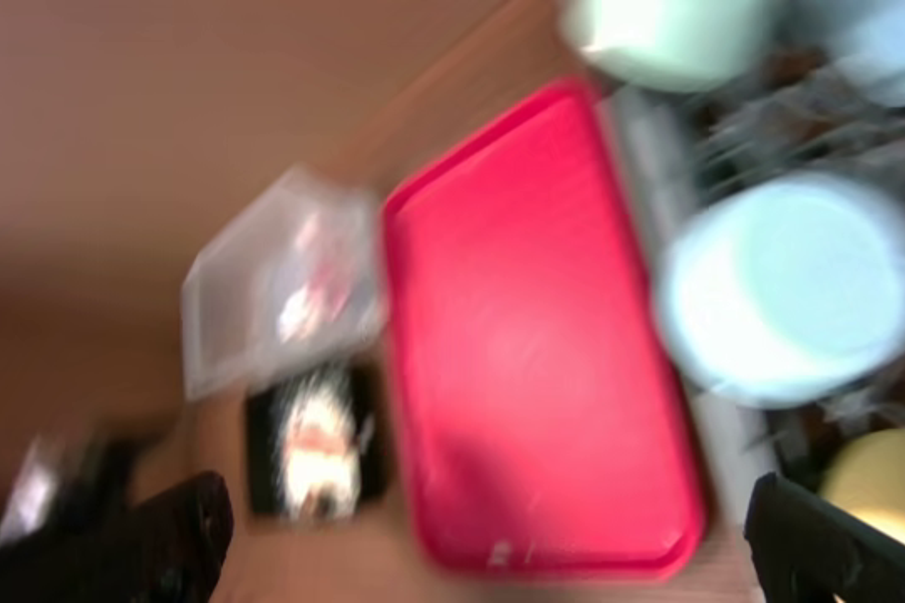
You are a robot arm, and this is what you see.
Would the gripper still be short of the red tray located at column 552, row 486 after advancing 5 in in the direction it points?
1. No
2. Yes
2
can u tell if the red tray is left or right of gripper
1. left
2. right
2
